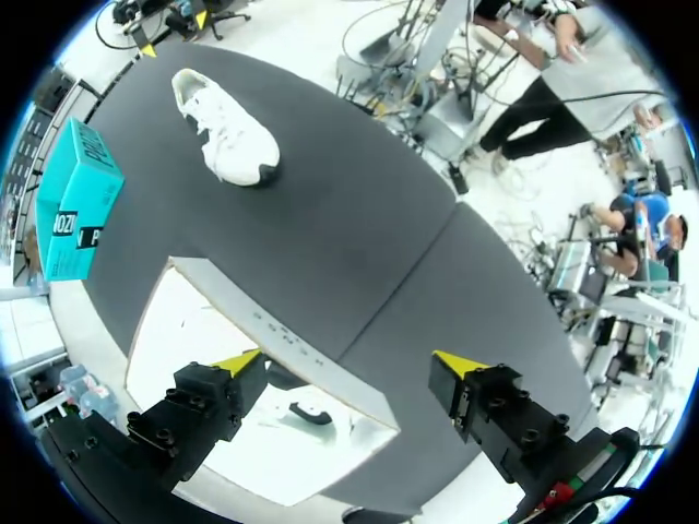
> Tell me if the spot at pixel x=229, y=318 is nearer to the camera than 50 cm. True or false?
True.
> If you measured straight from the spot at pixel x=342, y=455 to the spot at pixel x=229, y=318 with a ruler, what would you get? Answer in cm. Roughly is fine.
26
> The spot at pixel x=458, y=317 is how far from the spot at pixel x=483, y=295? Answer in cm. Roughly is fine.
6
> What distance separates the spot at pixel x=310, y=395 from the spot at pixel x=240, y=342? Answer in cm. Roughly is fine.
12
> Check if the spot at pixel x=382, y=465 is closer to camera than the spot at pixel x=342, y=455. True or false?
False.
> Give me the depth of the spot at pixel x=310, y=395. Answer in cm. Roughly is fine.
26
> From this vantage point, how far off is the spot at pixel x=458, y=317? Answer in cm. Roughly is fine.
36
